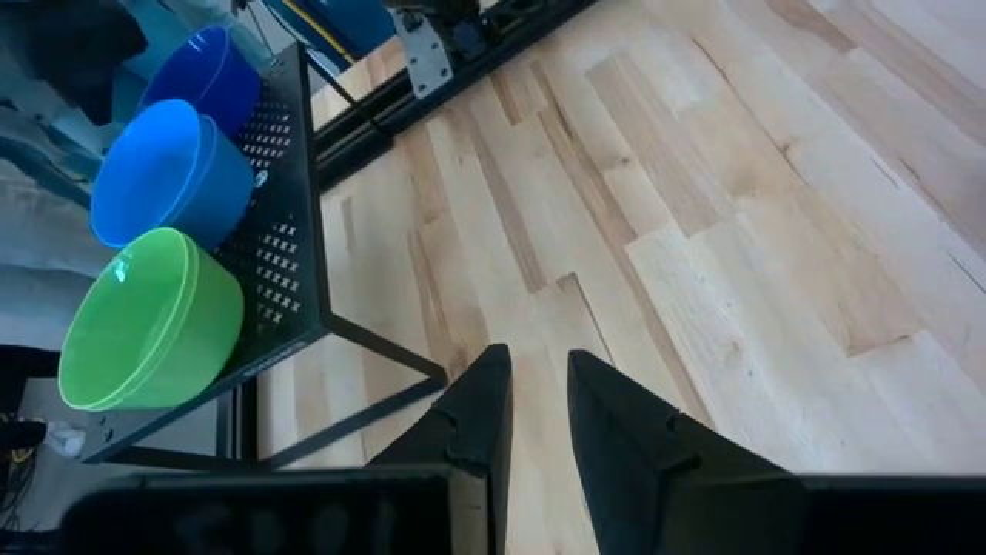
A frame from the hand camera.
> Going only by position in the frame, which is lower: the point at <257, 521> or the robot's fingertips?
The point at <257, 521>.
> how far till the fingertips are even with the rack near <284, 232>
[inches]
About 10 inches.
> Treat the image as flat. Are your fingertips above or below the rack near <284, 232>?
Below.
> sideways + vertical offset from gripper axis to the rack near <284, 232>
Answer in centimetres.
Left: 16 centimetres / down: 3 centimetres.
